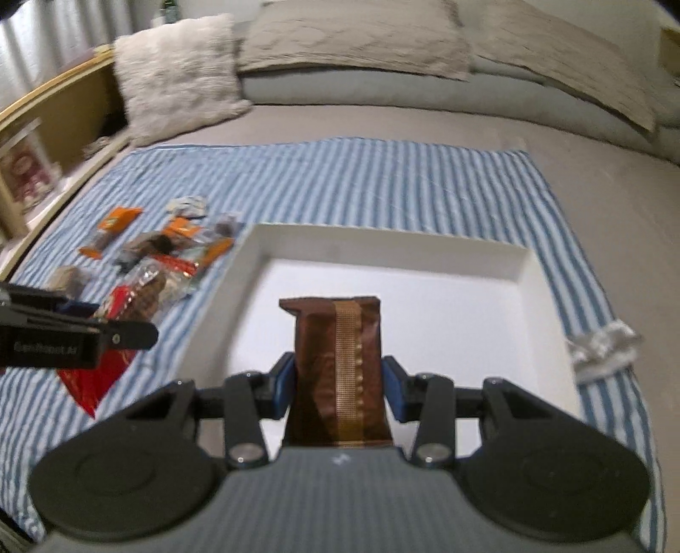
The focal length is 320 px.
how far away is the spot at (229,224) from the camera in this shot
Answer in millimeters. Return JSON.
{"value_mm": 429}
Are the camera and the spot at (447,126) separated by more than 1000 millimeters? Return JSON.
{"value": false}
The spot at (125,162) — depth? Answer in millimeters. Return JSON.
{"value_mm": 585}
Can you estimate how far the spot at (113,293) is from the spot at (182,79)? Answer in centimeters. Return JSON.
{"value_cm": 79.0}
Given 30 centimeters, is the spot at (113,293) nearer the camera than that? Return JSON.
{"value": true}
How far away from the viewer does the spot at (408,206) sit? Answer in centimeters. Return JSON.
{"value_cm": 44.5}
